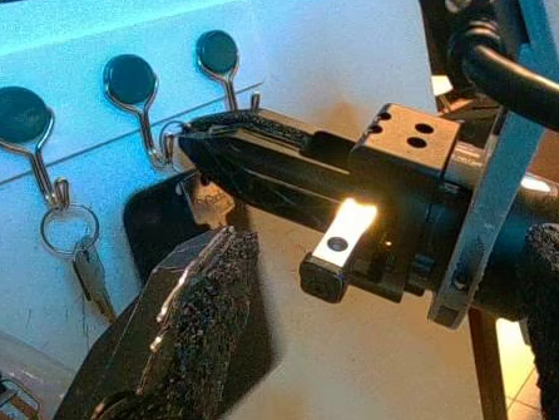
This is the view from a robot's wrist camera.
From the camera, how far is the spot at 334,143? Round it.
That's 18 centimetres.
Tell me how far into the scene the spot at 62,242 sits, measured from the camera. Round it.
About 19 centimetres from the camera.
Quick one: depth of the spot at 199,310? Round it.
It's roughly 9 centimetres from the lens.
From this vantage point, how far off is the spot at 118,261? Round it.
Its depth is about 21 centimetres.
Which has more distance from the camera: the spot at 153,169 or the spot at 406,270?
Probably the spot at 153,169.
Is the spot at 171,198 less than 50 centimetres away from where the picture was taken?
Yes
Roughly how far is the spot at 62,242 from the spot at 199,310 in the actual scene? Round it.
Approximately 13 centimetres.
